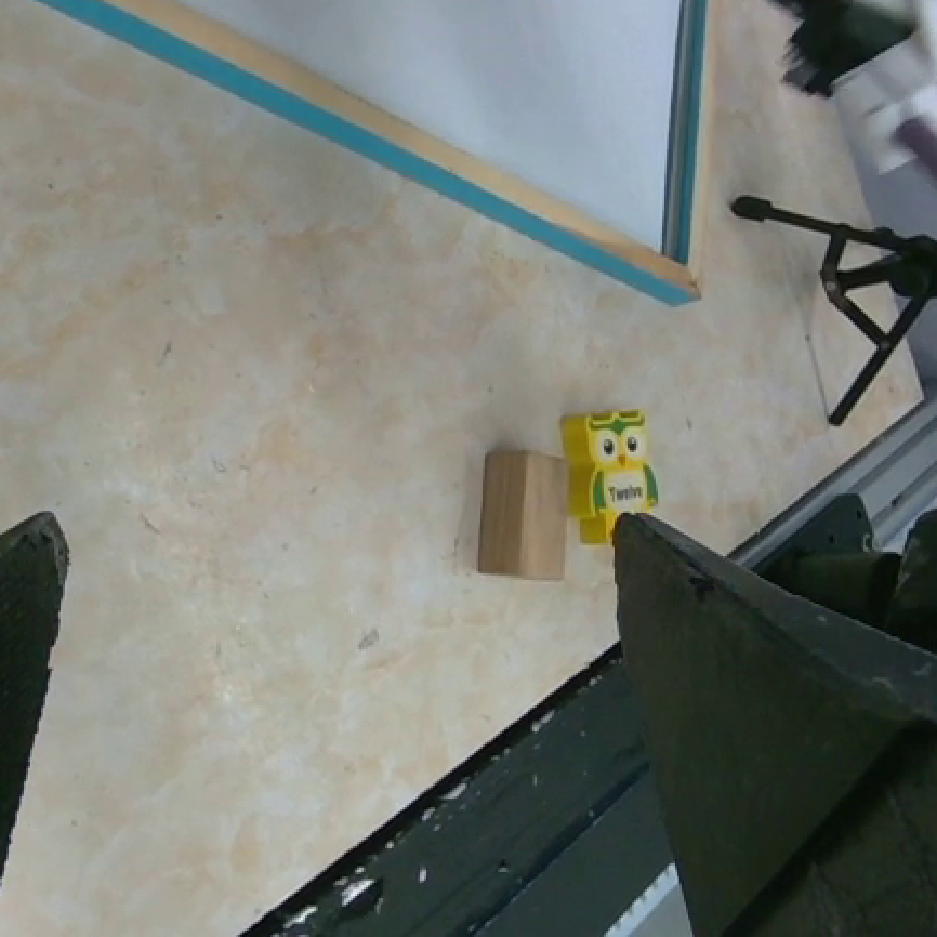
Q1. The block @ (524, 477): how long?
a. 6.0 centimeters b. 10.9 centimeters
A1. a

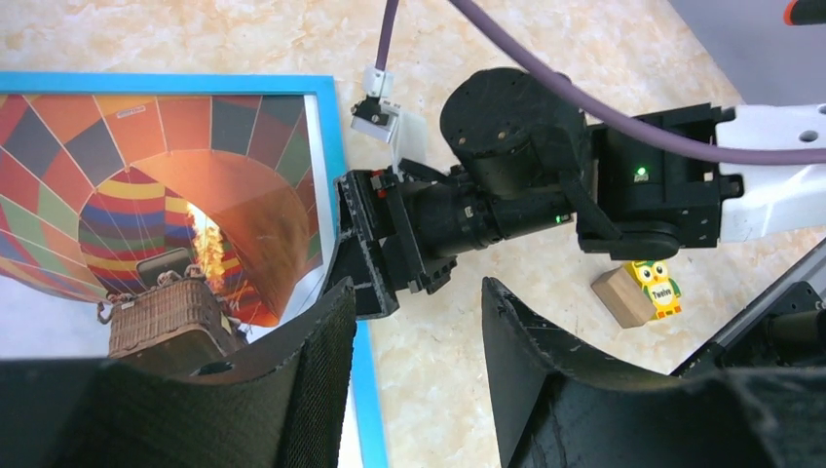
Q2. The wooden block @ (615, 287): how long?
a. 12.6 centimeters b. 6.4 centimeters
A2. b

